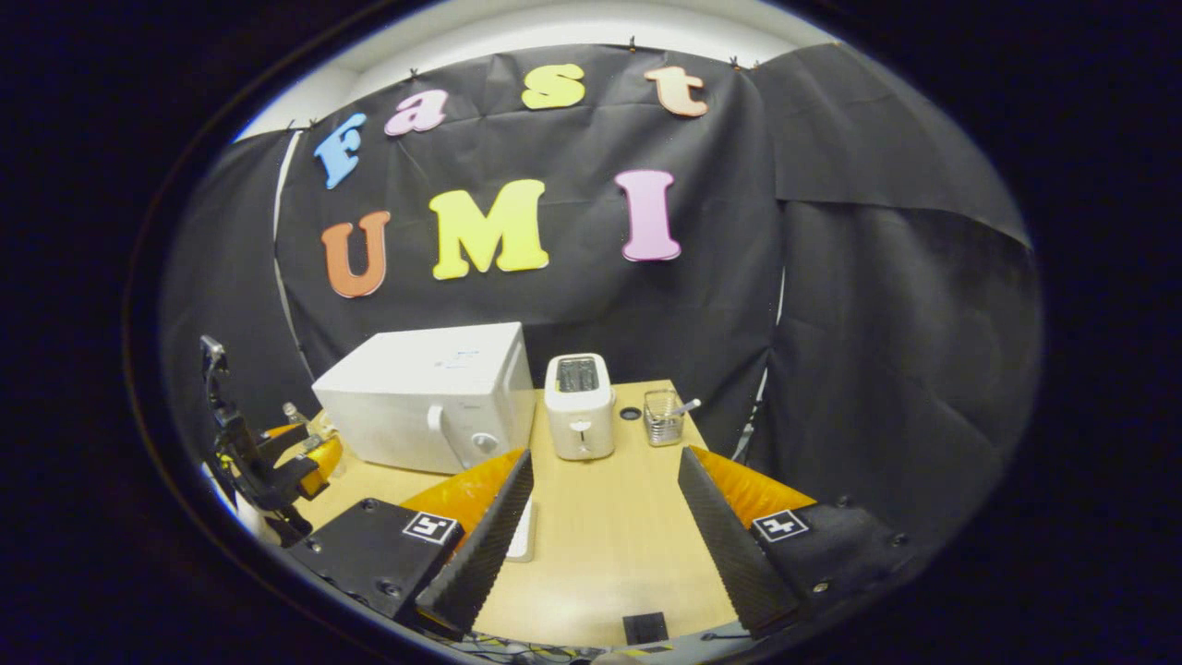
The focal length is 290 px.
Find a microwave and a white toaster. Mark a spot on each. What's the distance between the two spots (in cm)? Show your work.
Microwave: at (425, 397), depth: about 41.3 cm
White toaster: at (578, 406), depth: about 52.9 cm
Difference in the image plane: about 24.6 cm
Depth difference = 52.9 - 41.3 = 11.6 cm
Total distance = sqrt(difference in the image plane^2 + depth difference^2) = sqrt(24.6^2 + 11.6^2) = 27.2 cm
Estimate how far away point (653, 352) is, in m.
0.94
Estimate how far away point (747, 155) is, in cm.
67.3
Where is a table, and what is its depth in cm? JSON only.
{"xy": [609, 498], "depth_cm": 47.6}
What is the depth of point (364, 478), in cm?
44.3
